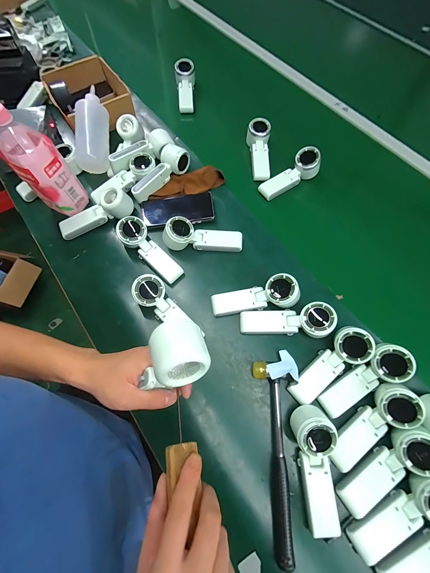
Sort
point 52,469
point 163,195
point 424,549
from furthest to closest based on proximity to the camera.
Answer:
1. point 163,195
2. point 424,549
3. point 52,469

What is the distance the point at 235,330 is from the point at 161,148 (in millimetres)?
458

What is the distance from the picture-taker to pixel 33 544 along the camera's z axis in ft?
0.62

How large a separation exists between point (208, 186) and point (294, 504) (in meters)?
0.63

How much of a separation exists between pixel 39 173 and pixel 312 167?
1.891 ft

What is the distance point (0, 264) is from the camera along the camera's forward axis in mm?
1162

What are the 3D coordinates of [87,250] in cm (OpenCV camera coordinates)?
(-28.0, -7.9, 53.7)

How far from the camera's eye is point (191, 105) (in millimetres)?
712

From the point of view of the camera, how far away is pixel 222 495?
372 mm

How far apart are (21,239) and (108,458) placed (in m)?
1.55

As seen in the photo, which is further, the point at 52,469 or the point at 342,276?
the point at 342,276

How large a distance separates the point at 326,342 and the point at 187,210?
1.309ft

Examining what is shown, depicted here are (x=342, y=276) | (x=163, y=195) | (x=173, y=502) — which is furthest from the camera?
(x=342, y=276)

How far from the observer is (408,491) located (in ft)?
1.19

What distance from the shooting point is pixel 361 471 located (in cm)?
37.1

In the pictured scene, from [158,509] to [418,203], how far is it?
1.04 meters

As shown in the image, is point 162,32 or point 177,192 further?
point 162,32

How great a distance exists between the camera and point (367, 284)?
2.911 ft

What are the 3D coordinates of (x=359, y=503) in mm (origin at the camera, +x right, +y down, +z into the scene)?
(210, 317, 356)

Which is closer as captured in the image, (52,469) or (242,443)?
(52,469)

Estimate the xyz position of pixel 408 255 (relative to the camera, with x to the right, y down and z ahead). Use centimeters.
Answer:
(66.3, -10.7, 83.7)

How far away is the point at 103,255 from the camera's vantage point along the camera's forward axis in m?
0.53

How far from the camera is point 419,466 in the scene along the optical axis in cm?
34.8
